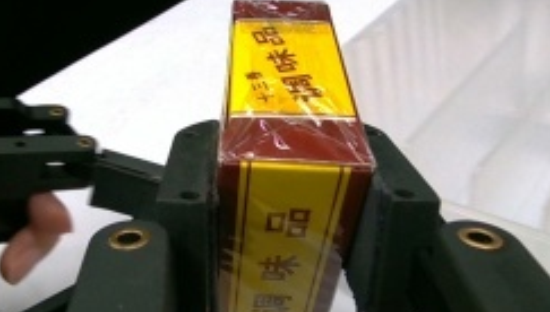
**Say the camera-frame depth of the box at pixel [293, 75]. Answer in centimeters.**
9.9 cm.

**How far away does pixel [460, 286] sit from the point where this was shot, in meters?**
0.065 m.

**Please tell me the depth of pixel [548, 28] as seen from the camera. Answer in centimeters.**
25.5 cm.

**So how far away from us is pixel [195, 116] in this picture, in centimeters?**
36.9 cm.

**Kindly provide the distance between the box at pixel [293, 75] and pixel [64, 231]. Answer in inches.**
5.0 in.

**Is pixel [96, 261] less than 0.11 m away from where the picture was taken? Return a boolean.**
True

